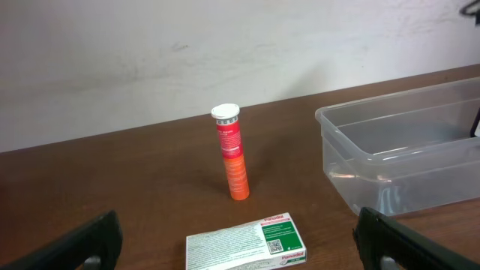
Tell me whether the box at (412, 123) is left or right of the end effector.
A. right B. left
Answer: A. right
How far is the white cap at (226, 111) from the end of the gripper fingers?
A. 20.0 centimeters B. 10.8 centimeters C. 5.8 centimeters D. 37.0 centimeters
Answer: A. 20.0 centimeters
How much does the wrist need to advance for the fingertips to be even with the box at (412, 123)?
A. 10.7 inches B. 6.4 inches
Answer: A. 10.7 inches
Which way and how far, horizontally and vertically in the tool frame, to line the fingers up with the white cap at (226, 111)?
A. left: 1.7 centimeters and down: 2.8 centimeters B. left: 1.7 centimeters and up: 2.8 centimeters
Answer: A. left: 1.7 centimeters and down: 2.8 centimeters
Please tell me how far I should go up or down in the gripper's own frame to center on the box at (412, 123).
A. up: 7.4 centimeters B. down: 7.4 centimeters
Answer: B. down: 7.4 centimeters
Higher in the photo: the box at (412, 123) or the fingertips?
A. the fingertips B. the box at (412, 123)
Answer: B. the box at (412, 123)
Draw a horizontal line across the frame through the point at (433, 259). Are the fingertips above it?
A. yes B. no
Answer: A. yes
